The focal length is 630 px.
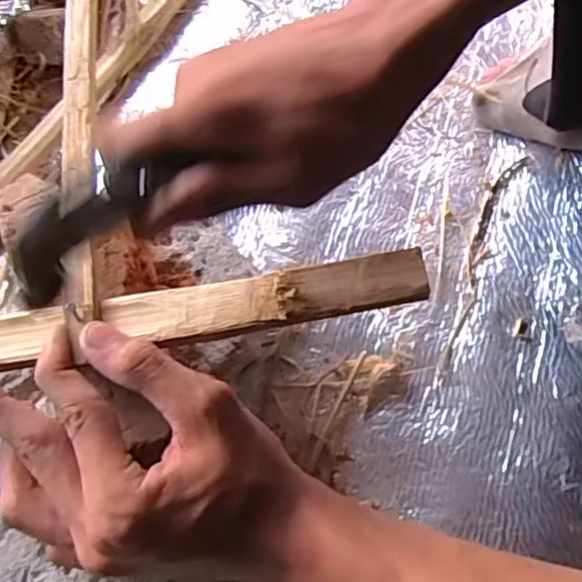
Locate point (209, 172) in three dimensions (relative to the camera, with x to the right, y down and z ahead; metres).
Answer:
(-0.031, -0.046, 0.239)

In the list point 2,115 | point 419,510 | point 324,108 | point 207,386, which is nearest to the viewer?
point 324,108

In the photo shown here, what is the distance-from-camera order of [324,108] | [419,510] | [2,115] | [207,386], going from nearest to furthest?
[324,108]
[207,386]
[419,510]
[2,115]

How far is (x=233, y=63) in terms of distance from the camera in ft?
0.77

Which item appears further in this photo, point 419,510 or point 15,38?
point 15,38

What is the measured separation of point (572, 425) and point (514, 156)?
0.20 m

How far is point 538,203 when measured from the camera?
45.4cm

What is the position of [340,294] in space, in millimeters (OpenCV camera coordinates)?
(24, 1, 303)

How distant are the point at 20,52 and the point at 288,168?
1.297ft

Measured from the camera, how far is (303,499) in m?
0.28

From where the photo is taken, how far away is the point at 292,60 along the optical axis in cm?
23.7

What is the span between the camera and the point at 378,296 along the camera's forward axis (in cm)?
30.2

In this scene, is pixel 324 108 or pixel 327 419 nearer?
pixel 324 108

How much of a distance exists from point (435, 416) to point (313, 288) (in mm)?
169

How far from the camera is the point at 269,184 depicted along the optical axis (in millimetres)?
242

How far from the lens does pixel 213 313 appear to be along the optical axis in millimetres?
302

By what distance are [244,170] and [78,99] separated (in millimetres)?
142

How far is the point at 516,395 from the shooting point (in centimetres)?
42.0

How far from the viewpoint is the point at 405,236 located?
18.07 inches

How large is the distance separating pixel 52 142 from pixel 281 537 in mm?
351

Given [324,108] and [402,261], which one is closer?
[324,108]

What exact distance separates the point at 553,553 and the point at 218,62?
0.35 metres

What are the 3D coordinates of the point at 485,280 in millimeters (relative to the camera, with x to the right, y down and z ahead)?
(139, -9, 444)
